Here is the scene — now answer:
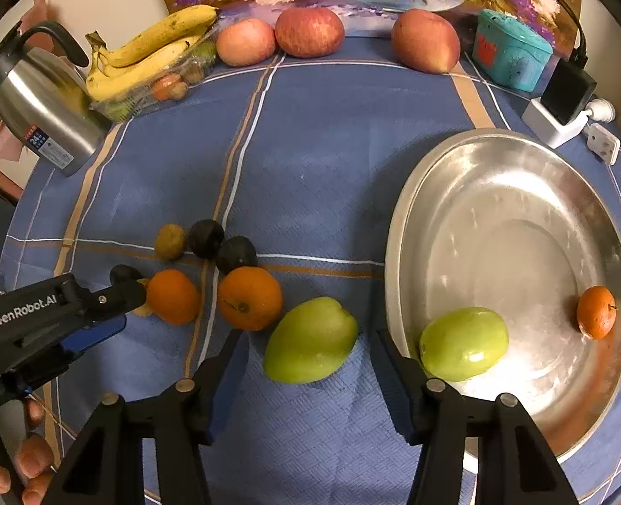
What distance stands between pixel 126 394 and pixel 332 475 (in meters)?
0.16

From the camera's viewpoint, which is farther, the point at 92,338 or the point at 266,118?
the point at 266,118

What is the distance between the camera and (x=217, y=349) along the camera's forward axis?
15.1 cm

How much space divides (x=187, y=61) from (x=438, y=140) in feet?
0.88

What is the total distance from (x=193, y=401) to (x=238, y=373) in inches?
1.07

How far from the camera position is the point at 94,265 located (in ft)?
0.62

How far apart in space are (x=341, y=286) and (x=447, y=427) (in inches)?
4.24

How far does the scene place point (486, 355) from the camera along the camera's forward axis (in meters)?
0.10

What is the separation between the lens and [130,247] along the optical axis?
188mm

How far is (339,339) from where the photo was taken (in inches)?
4.66

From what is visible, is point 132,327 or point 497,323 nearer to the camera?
point 497,323

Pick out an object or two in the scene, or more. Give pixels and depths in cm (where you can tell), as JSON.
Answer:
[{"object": "small tangerine", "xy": [596, 311]}, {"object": "green fruit", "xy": [311, 342], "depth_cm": 11.7}]

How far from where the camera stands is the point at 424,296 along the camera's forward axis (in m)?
0.14

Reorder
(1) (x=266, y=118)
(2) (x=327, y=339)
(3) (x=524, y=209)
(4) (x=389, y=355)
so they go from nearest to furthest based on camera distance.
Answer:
(4) (x=389, y=355), (2) (x=327, y=339), (3) (x=524, y=209), (1) (x=266, y=118)

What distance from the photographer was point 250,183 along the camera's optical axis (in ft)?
0.61

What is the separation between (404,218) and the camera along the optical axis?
0.13m

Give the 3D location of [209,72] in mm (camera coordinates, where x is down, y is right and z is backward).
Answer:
(-231, -126, -260)

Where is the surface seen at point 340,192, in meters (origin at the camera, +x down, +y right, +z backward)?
(-0.040, 0.020, -0.174)
